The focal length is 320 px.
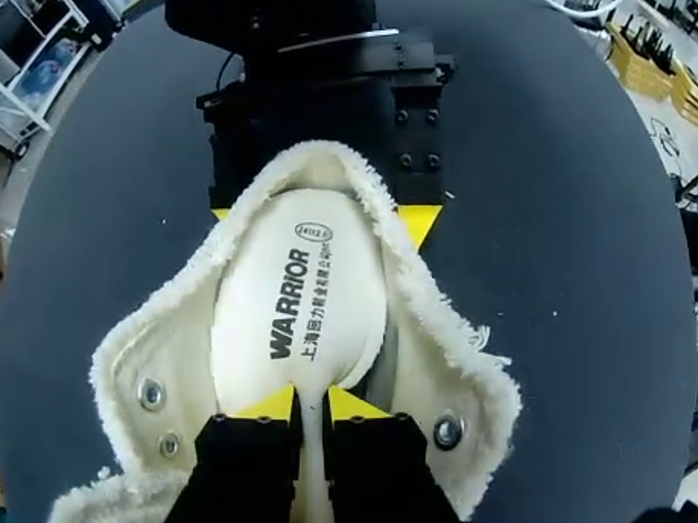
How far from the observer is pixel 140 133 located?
0.759ft

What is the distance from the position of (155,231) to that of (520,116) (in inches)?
10.77

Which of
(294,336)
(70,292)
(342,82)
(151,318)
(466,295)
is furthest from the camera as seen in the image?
(70,292)

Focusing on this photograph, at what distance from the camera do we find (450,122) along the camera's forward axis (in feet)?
0.64

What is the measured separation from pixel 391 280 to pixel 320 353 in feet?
0.14

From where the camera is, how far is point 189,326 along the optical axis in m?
0.10

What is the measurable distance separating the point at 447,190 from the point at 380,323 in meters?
0.10

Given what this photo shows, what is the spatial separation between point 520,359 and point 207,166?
0.23 meters

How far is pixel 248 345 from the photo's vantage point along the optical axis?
0.11m

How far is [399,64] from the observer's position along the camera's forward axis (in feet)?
0.38

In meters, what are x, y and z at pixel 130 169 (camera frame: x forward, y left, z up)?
(0.218, 0.182, 0.081)

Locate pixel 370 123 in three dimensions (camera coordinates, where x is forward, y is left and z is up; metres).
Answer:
(0.192, -0.015, 0.087)

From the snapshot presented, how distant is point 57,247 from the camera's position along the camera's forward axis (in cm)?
20.7

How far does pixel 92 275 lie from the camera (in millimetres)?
191

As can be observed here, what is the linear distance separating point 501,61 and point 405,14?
106mm

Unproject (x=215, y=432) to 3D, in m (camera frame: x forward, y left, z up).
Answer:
(0.066, 0.032, -0.042)

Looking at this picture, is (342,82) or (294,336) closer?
(294,336)

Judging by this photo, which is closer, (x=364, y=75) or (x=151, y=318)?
(x=151, y=318)

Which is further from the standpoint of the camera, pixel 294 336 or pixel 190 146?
pixel 190 146

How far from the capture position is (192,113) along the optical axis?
0.746 feet

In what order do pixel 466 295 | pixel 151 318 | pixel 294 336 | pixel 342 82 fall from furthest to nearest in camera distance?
pixel 466 295 > pixel 342 82 > pixel 294 336 > pixel 151 318

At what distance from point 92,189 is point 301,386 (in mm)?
271

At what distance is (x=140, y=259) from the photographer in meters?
0.19
